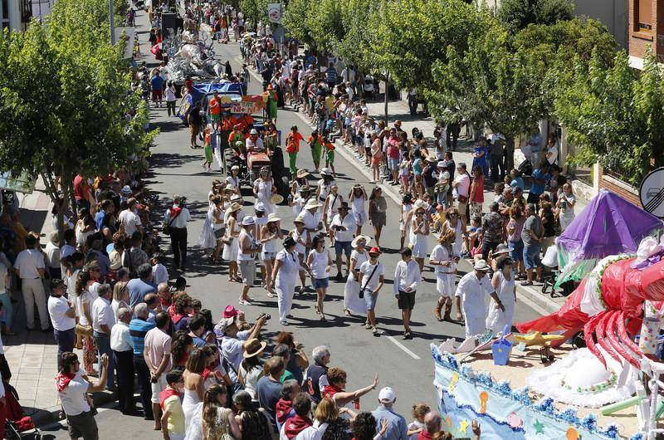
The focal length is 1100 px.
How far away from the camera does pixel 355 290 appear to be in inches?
711

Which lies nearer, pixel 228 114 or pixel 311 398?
pixel 311 398

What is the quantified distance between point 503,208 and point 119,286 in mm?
8566

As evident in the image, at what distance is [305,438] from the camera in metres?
10.6

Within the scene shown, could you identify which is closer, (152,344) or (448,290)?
(152,344)

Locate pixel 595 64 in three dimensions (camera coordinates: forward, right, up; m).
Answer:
(20.33, 4.85, 2.87)

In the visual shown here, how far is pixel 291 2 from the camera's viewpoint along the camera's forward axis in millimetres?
51219

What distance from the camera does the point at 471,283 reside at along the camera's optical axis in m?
16.3

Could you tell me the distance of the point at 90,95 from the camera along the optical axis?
19188 mm

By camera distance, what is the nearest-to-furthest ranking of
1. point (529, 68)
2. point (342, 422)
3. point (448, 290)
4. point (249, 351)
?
point (342, 422), point (249, 351), point (448, 290), point (529, 68)

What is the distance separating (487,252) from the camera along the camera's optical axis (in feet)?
66.8

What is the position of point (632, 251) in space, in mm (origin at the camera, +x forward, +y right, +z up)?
(13414, 3646, -378)

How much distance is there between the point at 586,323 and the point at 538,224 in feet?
20.4

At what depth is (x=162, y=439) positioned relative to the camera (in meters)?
13.6

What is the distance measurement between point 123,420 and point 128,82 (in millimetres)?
8571

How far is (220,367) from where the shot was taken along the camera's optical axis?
12.9 m

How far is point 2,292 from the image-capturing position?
17.0m

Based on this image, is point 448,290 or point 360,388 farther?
point 448,290

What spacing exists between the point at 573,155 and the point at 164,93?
19800mm

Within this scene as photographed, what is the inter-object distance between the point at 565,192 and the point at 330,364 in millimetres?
7039

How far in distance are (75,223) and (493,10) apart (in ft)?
65.5

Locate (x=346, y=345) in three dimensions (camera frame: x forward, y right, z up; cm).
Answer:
(1719, 23, -196)

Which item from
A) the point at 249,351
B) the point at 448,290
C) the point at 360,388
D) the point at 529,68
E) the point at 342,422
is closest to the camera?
the point at 342,422
